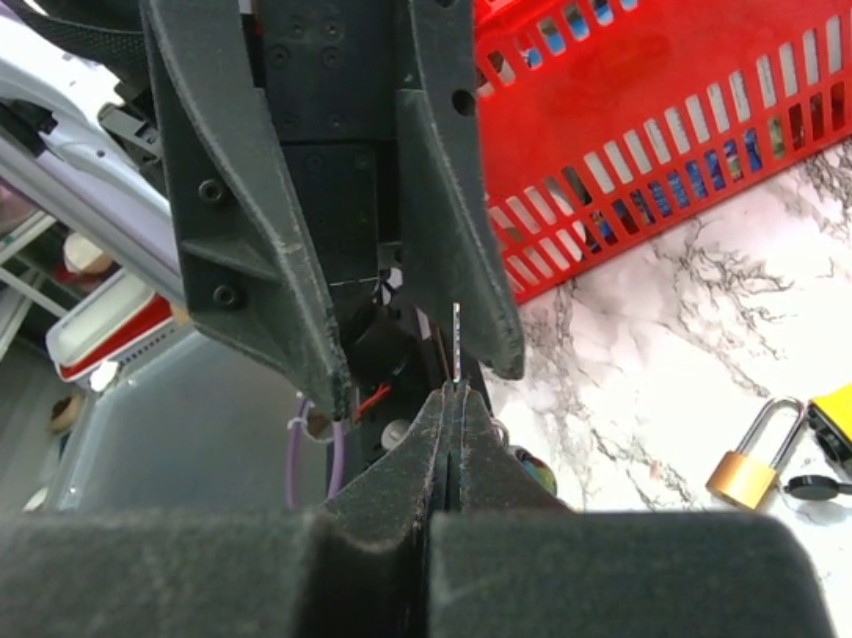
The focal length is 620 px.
1. With the gripper camera view in mind, would the small brass padlock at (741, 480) be narrower than 5 cm? Format: JSON
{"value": true}
2. For the small brass padlock at (741, 480) to reach the location of the red basket at (655, 79), what distances along the camera's left/right, up/down and forward/back are needed? (Unit: cm) Count right and down and forward as positive. Format: JSON
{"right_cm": -3.2, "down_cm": -24.1, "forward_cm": 5.4}
